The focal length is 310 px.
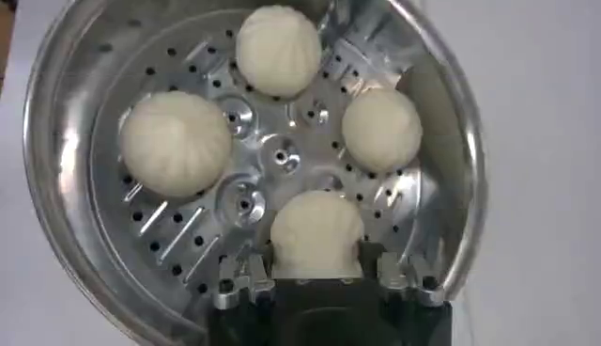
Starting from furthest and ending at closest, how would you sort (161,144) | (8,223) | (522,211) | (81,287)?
(522,211)
(8,223)
(161,144)
(81,287)

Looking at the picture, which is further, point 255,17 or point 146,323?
point 255,17

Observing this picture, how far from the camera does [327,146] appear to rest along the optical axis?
0.27 meters

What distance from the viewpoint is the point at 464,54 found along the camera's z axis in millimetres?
476

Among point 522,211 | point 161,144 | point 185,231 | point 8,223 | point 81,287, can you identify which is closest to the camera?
point 81,287

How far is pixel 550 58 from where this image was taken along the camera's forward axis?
40.4cm

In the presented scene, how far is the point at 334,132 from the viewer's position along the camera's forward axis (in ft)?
0.91

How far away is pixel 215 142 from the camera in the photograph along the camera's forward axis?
0.21 metres

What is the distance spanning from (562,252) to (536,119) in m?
0.17

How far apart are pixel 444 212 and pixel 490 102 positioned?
0.28 meters

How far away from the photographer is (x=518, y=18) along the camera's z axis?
40.2cm

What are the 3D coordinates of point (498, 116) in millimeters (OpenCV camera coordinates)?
(275, -86, 426)

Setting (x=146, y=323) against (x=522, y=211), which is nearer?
(x=146, y=323)

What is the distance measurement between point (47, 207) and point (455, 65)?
28.6cm

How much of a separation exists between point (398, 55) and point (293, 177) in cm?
14.6

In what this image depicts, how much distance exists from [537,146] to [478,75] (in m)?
0.13

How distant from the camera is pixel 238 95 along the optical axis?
0.26 metres

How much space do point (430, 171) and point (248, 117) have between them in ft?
0.54

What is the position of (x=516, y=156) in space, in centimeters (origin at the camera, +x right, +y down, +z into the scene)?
(28.5, -2.8, 40.5)

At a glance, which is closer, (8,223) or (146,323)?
(146,323)

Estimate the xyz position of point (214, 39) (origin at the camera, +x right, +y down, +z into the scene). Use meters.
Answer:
(-0.078, -0.121, 0.268)

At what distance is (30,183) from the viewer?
0.14 meters

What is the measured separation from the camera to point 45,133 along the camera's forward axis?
0.516ft
